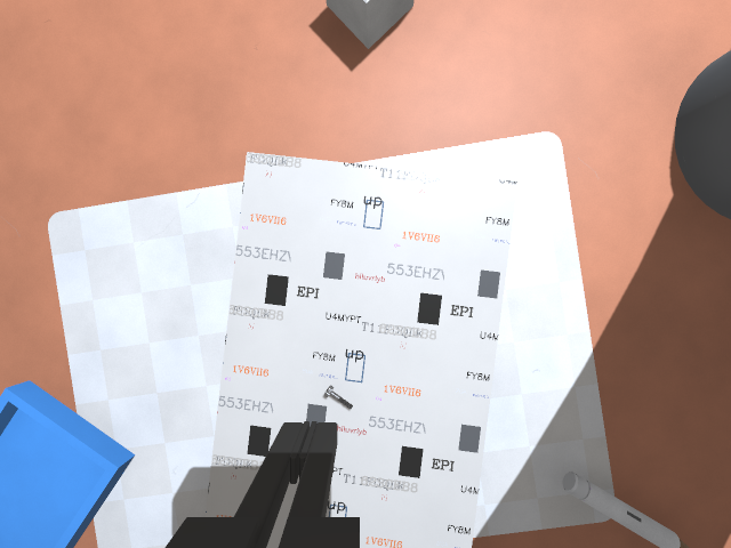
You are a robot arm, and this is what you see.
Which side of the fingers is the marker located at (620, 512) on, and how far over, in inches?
right by 7.0 in
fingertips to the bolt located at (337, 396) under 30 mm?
no
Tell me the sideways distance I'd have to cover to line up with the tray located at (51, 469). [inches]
left by 7.2 in
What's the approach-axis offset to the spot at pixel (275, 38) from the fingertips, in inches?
~2.8 in
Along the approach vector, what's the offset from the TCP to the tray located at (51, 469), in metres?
~0.070 m
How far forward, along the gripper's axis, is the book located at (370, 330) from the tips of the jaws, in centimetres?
~5.6 cm
